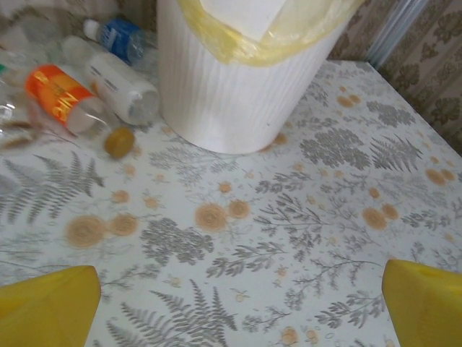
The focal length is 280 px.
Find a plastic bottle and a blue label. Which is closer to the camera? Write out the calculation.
Plastic bottle: at (125, 92), depth: about 37.9 cm
Blue label: at (116, 32), depth: about 47.1 cm
Depths: 37.9 < 47.1
Answer: plastic bottle
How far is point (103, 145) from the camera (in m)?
0.36
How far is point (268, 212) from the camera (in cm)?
39.4
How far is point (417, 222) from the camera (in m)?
0.46
